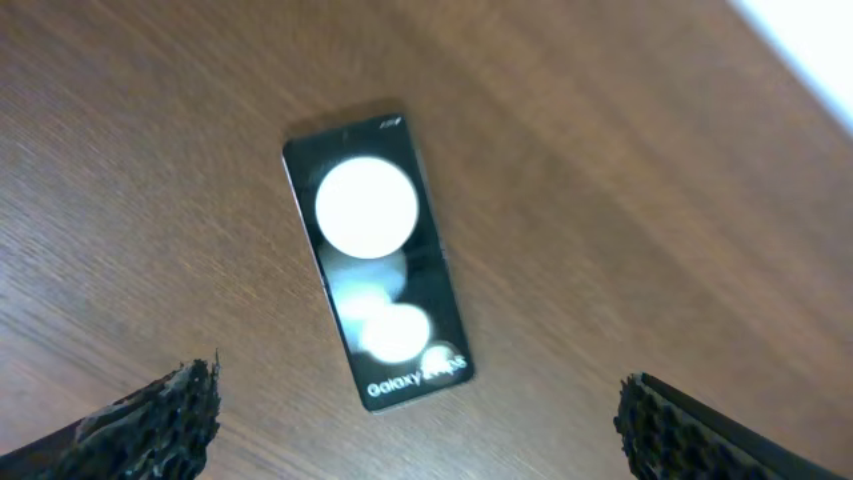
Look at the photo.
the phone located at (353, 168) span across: 7.2 cm
